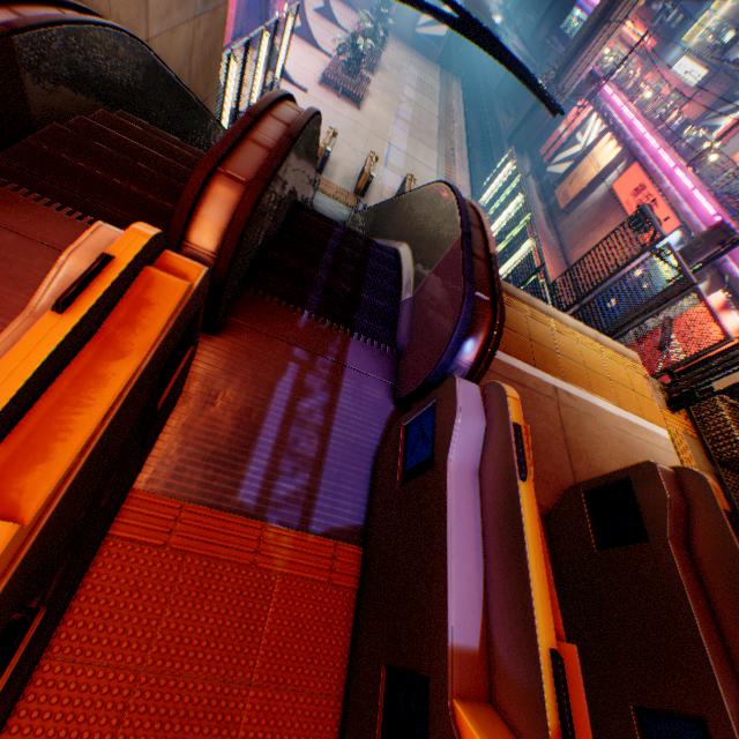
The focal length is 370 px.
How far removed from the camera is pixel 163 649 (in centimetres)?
179

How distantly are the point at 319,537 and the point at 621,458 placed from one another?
3.86 metres

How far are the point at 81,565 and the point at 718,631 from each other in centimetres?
346

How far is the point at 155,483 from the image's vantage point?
2.14 meters

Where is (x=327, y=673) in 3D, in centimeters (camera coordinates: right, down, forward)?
(-23, 167, 203)

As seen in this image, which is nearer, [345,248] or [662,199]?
[345,248]

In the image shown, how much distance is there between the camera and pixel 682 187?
18250 mm

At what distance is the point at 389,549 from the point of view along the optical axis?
2.15 meters

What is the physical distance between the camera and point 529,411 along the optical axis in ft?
13.3

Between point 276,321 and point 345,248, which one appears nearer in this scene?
point 276,321

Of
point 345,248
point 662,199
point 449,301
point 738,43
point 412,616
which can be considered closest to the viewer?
point 412,616

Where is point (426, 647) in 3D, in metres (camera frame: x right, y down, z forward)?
(0.24, 1.18, 1.57)

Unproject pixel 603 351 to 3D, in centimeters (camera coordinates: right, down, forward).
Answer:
(356, -27, 562)

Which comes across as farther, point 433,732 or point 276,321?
point 276,321

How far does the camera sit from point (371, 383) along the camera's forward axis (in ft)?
10.6

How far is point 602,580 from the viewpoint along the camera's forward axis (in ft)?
8.83

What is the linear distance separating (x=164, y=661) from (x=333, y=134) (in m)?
18.7

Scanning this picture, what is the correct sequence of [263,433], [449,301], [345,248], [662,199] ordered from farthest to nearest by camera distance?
[662,199] > [345,248] > [449,301] > [263,433]

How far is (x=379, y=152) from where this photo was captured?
20.3 m

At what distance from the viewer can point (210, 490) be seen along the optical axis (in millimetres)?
2248

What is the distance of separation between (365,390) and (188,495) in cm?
153

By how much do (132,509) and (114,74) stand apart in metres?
4.26

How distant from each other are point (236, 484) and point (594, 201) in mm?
28234
